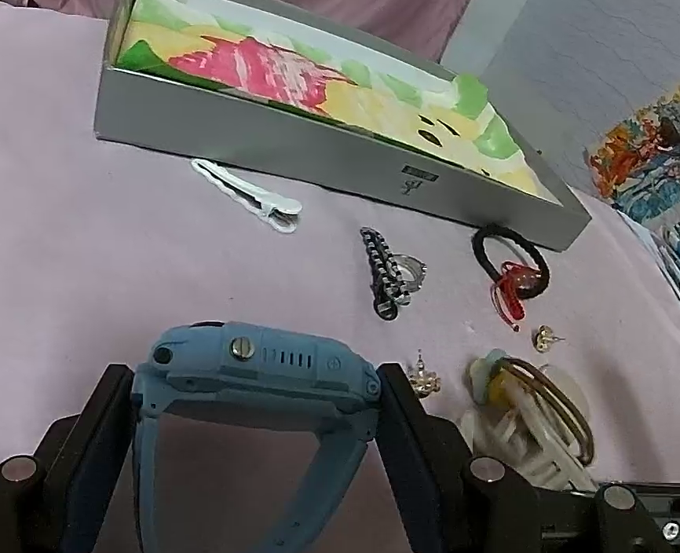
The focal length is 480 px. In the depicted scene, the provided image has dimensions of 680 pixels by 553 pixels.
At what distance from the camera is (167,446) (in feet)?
0.405

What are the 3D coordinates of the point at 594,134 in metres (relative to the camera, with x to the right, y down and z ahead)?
(0.675, -0.346, 1.087)

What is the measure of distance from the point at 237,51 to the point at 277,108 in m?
0.161

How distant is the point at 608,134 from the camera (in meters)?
1.042

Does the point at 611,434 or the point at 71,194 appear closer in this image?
the point at 71,194

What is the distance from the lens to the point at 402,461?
9.4 centimetres

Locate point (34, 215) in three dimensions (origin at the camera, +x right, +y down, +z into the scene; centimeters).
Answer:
(-11.0, -2.2, 14.9)

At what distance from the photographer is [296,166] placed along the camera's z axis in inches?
9.18

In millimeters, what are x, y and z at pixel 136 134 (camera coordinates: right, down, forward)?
(-89, -63, 195)

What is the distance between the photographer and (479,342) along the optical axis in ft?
0.752

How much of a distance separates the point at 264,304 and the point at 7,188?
110 mm

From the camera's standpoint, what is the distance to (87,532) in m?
0.070

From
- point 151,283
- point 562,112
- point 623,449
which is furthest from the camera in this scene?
point 562,112

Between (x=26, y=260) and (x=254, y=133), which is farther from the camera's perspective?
(x=254, y=133)

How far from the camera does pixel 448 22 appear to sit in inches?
49.80

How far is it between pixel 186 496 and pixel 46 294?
0.077m

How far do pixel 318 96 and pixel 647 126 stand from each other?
992 millimetres

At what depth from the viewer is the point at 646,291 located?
42.9 cm

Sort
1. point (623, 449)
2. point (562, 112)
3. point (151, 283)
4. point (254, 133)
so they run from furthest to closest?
point (562, 112) > point (623, 449) > point (254, 133) > point (151, 283)

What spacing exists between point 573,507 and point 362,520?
8.0cm

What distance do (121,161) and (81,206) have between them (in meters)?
0.037

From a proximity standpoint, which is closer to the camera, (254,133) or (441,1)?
(254,133)

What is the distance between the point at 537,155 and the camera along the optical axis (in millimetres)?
403
